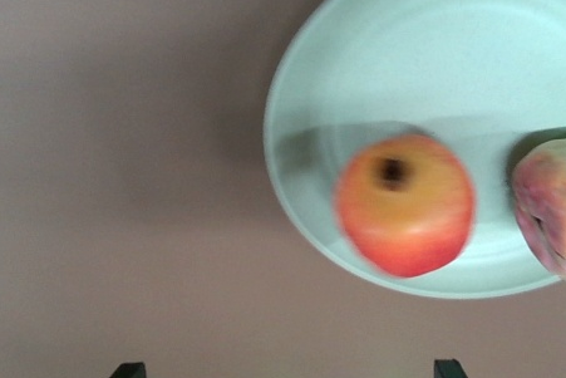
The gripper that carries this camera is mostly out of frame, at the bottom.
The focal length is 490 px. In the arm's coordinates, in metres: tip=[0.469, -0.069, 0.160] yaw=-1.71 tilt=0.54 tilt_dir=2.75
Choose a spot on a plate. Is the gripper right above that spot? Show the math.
Plate: pixel (483, 39)
Where the gripper would land: (339, 138)
Error right in the picture ≈ 0.072 m
Error up in the picture ≈ 0.062 m
Picture right, in the arm's axes = (cos(yaw), sin(yaw)) = (cos(-1.71), sin(-1.71)) = (-0.139, -0.990)
Picture up, in the arm's axes = (-sin(yaw), cos(yaw)) = (0.990, -0.139)
Move = error right × picture right + error up × picture up = 0.072 × (-0.139, -0.990) + 0.062 × (0.990, -0.139) = (0.051, -0.080) m
Goal = tip + move = (0.469, -0.069) + (0.051, -0.080) = (0.520, -0.149) m
Distance to move = √(0.051² + (-0.080)²) = 0.095 m
Lined up (within 0.02 m)? 0.095 ≥ 0.02, so no
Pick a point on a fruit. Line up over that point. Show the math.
Fruit: pixel (404, 197)
Where the gripper would land: (339, 138)
Error right in the picture ≈ 0.038 m
Error up in the picture ≈ 0.000 m
Picture right, in the arm's axes = (cos(yaw), sin(yaw)) = (cos(-1.71), sin(-1.71)) = (-0.139, -0.990)
Picture up, in the arm's axes = (-sin(yaw), cos(yaw)) = (0.990, -0.139)
Move = error right × picture right + error up × picture up = 0.038 × (-0.139, -0.990) + 0.000 × (0.990, -0.139) = (-0.005, -0.038) m
Goal = tip + move = (0.469, -0.069) + (-0.005, -0.038) = (0.464, -0.107) m
Distance to move = √((-0.005)² + (-0.038)²) = 0.038 m
Lined up before moving (within 0.02 m)? 0.038 ≥ 0.02, so no
